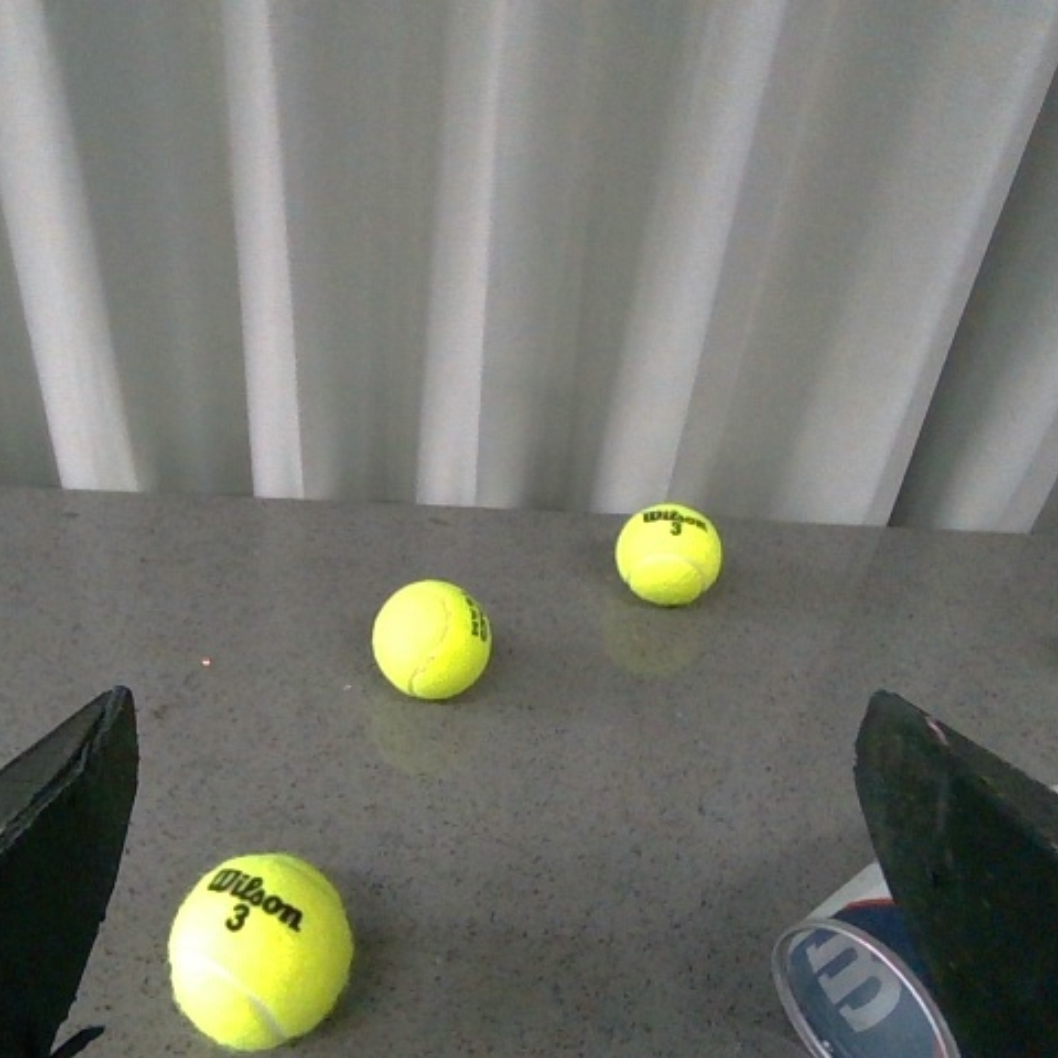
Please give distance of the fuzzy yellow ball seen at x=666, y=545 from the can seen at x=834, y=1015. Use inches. 12 inches
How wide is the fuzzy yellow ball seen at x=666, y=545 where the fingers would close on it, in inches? 3 inches
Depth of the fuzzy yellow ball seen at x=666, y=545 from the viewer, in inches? 23 inches
